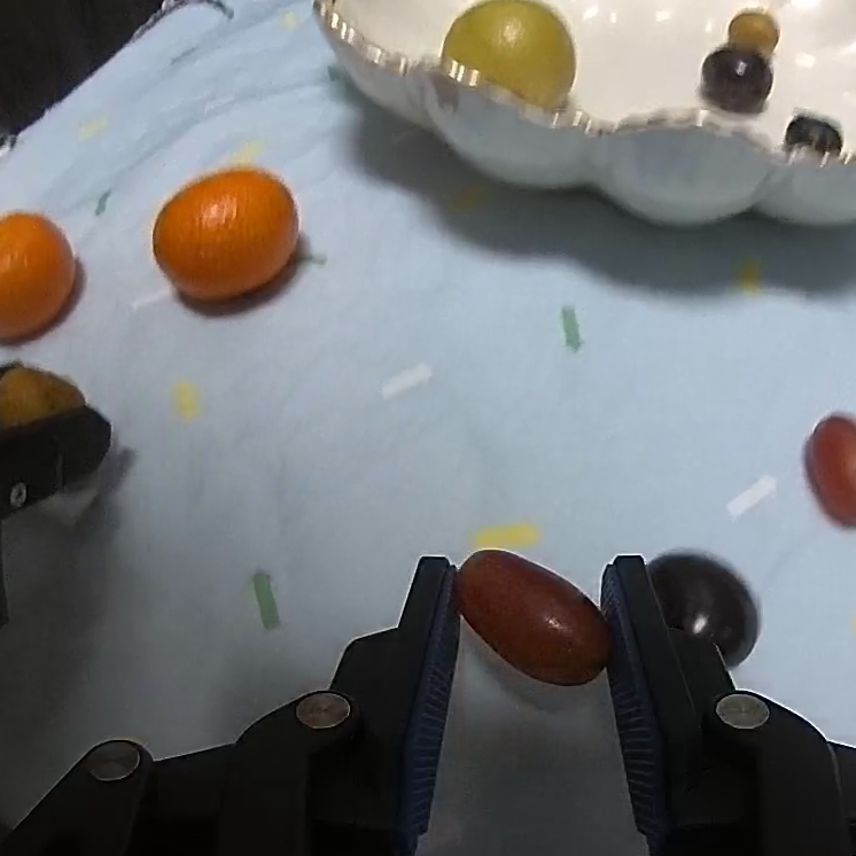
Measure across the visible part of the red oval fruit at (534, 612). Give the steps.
Real size ≈ 1.6 cm
Opposite edges: (503, 660), (559, 576)
Size in the image = sqrt((559 - 503)^2 + (660 - 576)^2) = 101 px
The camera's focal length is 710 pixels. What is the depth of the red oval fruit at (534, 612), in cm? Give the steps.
Distance = focal length * real size / size in the image = 710 * 1.6 / 101 = 11.2 cm
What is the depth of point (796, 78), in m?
0.276
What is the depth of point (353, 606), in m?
0.153
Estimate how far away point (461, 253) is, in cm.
21.8
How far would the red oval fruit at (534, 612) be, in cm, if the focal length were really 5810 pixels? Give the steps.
Distance = focal length * real size / size in the image = 5810 * 1.6 / 101 = 92.0 cm
